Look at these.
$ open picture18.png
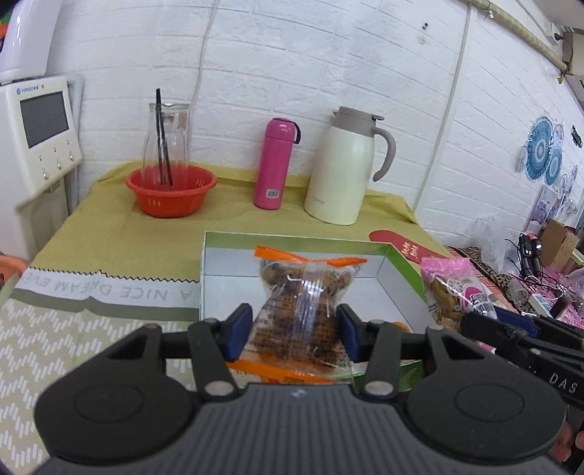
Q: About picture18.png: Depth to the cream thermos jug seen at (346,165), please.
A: 0.557 metres or so.
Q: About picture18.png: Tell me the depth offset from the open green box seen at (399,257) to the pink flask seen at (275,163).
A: By about 0.166 metres.
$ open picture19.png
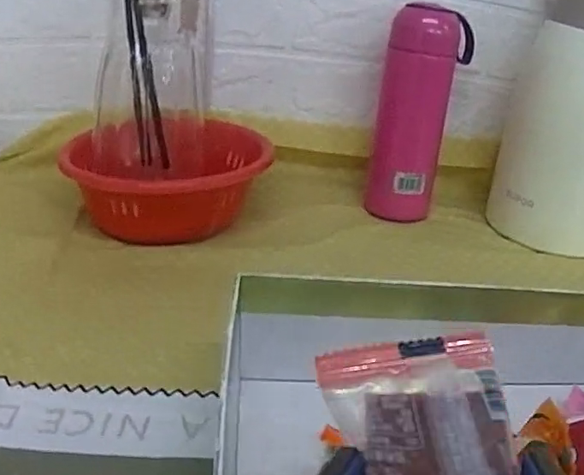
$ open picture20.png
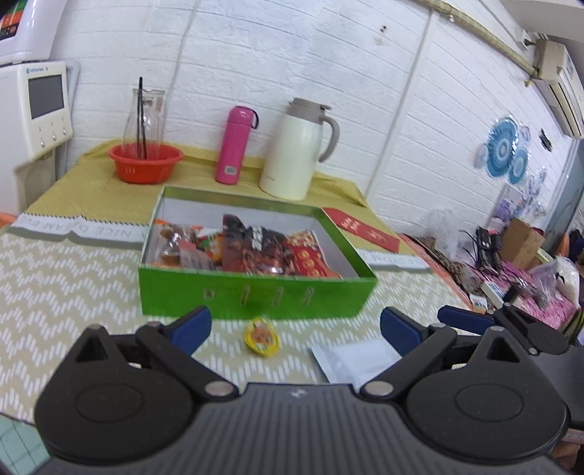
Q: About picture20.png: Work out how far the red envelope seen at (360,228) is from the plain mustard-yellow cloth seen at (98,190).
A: roughly 0.605 metres
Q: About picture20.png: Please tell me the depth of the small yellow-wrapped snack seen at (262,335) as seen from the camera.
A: Approximately 0.270 metres.
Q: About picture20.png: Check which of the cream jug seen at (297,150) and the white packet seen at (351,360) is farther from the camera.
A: I'd go with the cream jug.
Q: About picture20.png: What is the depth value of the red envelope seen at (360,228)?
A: It's roughly 0.662 metres from the lens.
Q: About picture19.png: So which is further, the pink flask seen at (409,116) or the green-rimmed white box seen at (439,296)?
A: That's the pink flask.
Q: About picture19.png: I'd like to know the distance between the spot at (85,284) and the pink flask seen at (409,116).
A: Somewhere around 0.307 metres.
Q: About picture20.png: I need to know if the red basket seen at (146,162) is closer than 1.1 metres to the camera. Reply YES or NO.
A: YES
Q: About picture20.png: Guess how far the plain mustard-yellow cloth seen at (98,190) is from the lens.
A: 0.432 metres, roughly.
